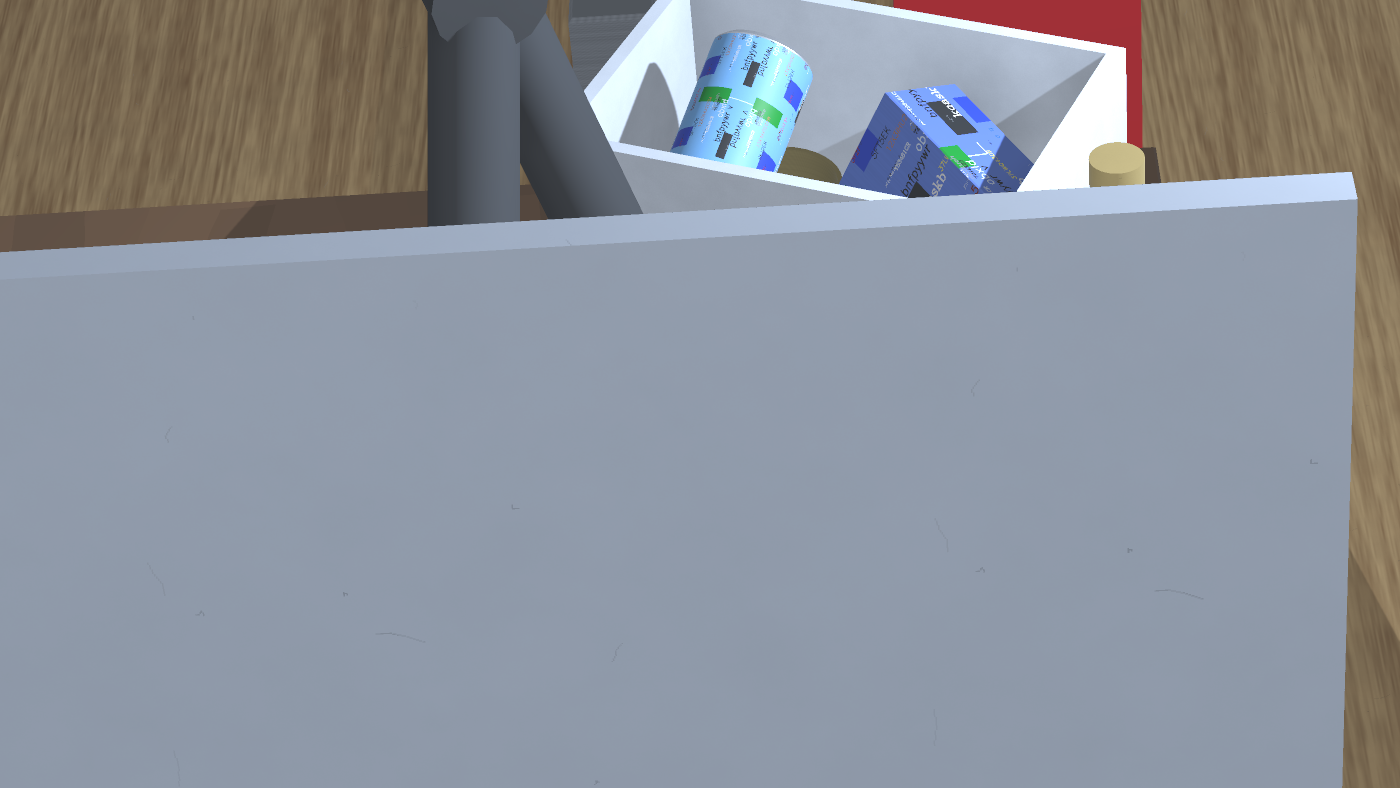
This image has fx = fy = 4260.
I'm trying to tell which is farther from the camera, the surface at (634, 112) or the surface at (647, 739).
surface at (634, 112)
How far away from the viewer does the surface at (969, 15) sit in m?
3.91
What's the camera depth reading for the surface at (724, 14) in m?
2.71
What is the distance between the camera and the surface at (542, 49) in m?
2.35
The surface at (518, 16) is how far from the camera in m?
2.32
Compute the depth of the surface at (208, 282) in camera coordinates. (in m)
1.78
